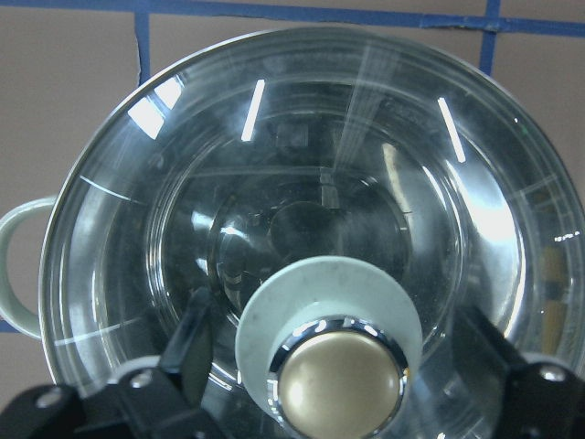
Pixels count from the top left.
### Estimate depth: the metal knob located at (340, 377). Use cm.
12.3 centimetres or so.

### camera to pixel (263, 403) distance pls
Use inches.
Close to 5.5 inches.

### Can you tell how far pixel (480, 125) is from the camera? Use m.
Pixel (480, 125) sits about 0.182 metres away.

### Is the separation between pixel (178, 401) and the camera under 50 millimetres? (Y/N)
N

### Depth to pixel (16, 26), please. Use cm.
Somewhere near 29.5 centimetres.

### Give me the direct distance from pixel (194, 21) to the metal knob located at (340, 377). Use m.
Roughly 0.269 metres in a straight line.

